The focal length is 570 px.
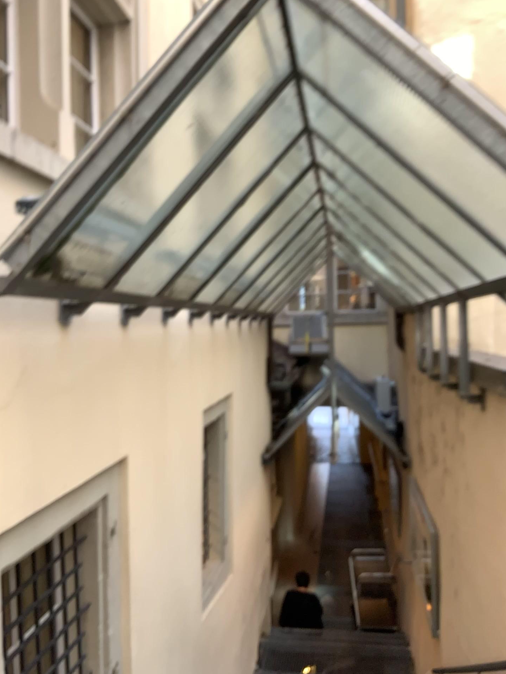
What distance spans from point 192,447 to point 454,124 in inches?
122

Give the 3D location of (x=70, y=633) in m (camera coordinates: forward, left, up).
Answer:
(2.59, 0.82, -1.34)

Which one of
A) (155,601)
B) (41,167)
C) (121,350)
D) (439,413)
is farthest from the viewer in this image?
(439,413)

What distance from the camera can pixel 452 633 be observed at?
13.3 ft

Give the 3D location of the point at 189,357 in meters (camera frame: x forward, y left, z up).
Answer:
(4.01, 0.44, -0.15)

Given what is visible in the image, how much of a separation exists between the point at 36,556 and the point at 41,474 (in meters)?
0.41

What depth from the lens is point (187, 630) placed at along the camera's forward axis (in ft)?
12.8

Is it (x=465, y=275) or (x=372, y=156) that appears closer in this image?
(x=372, y=156)

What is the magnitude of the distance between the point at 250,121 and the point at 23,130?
95 cm

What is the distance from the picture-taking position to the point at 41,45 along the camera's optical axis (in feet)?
7.62

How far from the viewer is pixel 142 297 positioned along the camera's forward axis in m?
2.66

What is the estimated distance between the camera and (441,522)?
4.35 meters

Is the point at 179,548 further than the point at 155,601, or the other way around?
the point at 179,548

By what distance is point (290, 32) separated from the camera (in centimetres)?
175

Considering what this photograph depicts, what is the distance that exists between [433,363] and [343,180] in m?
1.97

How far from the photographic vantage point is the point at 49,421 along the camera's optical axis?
2.11 m

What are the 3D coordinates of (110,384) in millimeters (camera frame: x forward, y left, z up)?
(2655, 660, -219)

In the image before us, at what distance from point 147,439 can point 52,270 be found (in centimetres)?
158

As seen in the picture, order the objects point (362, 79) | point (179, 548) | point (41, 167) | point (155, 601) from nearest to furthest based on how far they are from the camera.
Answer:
point (362, 79) < point (41, 167) < point (155, 601) < point (179, 548)

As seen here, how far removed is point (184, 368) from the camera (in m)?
3.89

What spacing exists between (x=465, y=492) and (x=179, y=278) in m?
2.23

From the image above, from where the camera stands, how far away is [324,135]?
254 cm

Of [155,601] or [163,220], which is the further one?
[155,601]
